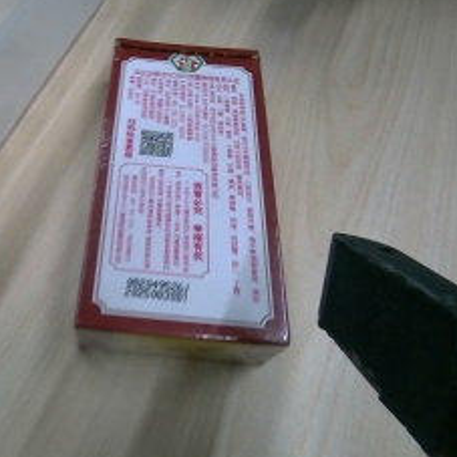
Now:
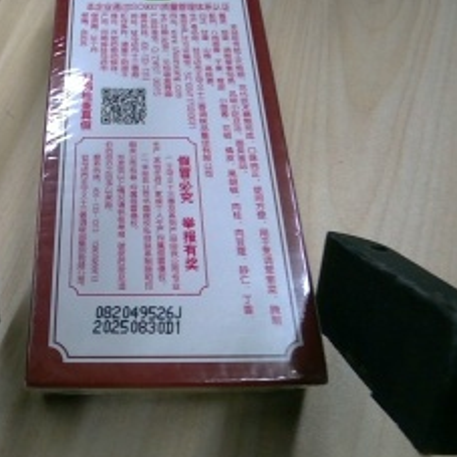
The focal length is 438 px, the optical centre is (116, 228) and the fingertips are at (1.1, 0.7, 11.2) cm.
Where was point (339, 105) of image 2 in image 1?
[320, 161]
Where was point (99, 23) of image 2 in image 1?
[142, 84]
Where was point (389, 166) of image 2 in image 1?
[356, 209]
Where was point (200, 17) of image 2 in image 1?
[217, 86]
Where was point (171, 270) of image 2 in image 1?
[183, 259]
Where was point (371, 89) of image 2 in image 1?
[347, 151]
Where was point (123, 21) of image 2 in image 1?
[160, 84]
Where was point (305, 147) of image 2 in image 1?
[291, 190]
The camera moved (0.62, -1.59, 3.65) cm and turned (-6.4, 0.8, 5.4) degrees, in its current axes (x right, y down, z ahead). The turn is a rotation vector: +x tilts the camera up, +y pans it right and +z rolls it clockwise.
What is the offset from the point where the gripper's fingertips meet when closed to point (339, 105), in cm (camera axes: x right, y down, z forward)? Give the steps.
Match in image 1: (320, 161)
Lens distortion: small
Corrected for the turn = (320, 161) rotated by (6.4, -0.8, -5.4) degrees = (308, 91)
Parallax in x = 308 - 339 = -31 px
Pixels from centre = 308 - 116 = 192 px
Depth = (focal length × move right - pixels from centre × move ahead) / parallax = (438 × 0.62 - 192 × 3.65) / (-31) = (271.56 - 700.8) / (-31) = -429.24 / (-31) = 13.8 cm
Right of the camera = (x - centre x) × depth / focal length = (339 - 116) × 13.8 / 438 = 7.0 cm
Down from the camera = (y - centre y) × depth / focal length = (105 - 228) × 13.8 / 438 = -3.9 cm
From the fingertips = (right, down, depth) - fingertips = (7.0, -3.9, 13.8) - (1.1, 0.7, 11.2) = (5.9, -4.6, 2.6) cm
Would closing now pinch that exact spot? no
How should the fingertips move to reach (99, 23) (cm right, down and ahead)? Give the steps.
Match in image 1: (142, 84)
Lens distortion: small
Corrected for the turn = (142, 84) rotated by (6.4, -0.8, -5.4) degrees = (120, 26)
Parallax in x = 120 - 99 = 21 px
Pixels from centre = 120 - 116 = 4 px
Depth = (focal length × move right - pixels from centre × move ahead) / parallax = (438 × 0.62 - 4 × 3.65) / 21 = (271.56 - 14.6) / 21 = 256.96 / 21 = 12.2 cm
Right of the camera = (x - centre x) × depth / focal length = (99 - 116) × 12.2 / 438 = -0.5 cm
Down from the camera = (y - centre y) × depth / focal length = (23 - 228) × 12.2 / 438 = -5.7 cm
From the fingertips = (right, down, depth) - fingertips = (-0.5, -5.7, 12.2) - (1.1, 0.7, 11.2) = (-1.6, -6.4, 1.0) cm
Would closing now pinch that exact spot? no
